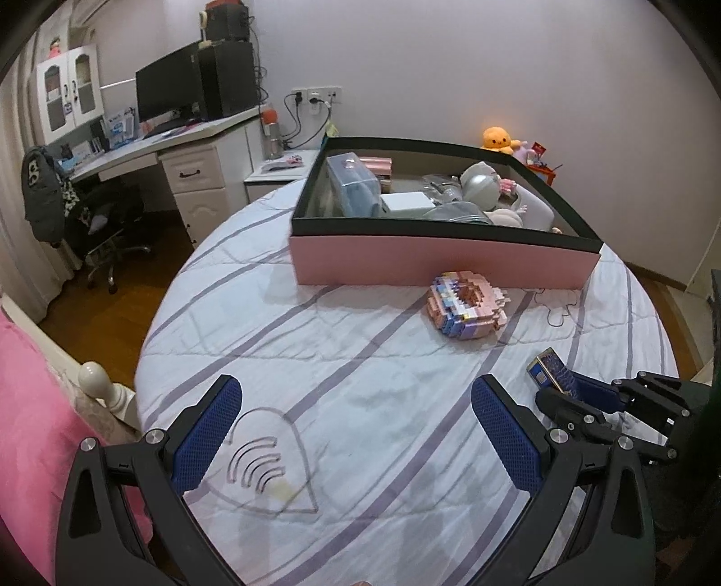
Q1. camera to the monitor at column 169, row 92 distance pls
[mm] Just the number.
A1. 908

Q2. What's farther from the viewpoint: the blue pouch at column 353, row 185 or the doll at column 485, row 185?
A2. doll

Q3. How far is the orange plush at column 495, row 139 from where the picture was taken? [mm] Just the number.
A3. 958

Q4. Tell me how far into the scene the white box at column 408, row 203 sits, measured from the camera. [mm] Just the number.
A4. 259

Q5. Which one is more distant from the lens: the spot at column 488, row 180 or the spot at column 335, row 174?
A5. spot at column 488, row 180

